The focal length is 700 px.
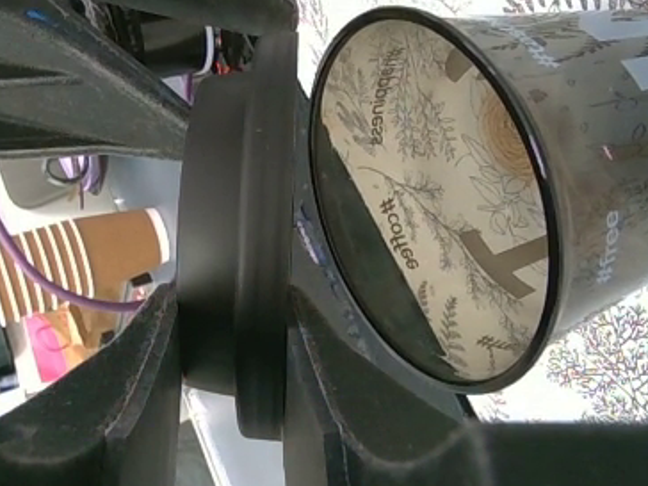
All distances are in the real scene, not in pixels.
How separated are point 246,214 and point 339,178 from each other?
0.262 feet

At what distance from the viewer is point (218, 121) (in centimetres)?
13.1

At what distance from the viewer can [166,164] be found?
66.2 cm

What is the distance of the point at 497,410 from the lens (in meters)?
0.317

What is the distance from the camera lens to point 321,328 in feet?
0.377

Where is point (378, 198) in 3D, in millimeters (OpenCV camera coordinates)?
(15, -12, 195)

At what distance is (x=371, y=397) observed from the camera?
3.44 inches

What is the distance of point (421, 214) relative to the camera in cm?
19.2

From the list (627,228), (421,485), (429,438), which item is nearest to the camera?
(421,485)

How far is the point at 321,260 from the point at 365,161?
9.38 inches

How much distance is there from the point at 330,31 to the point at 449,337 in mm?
215

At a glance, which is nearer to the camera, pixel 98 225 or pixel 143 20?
pixel 143 20

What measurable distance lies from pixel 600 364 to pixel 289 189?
7.06 inches

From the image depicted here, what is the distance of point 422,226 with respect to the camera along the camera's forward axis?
19.2 centimetres

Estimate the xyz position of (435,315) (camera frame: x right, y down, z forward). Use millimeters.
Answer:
(28, 18, 182)

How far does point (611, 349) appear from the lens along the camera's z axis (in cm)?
25.1

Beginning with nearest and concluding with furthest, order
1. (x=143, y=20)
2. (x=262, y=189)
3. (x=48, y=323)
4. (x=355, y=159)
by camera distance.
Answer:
(x=262, y=189) < (x=355, y=159) < (x=143, y=20) < (x=48, y=323)

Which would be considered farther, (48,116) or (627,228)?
(48,116)

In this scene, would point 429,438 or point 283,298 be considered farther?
point 283,298

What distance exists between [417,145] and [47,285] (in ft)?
1.015

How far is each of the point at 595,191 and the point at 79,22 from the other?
115 mm

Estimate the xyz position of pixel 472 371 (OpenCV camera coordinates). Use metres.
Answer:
(0.033, 0.028, 0.162)

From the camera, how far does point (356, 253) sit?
194mm
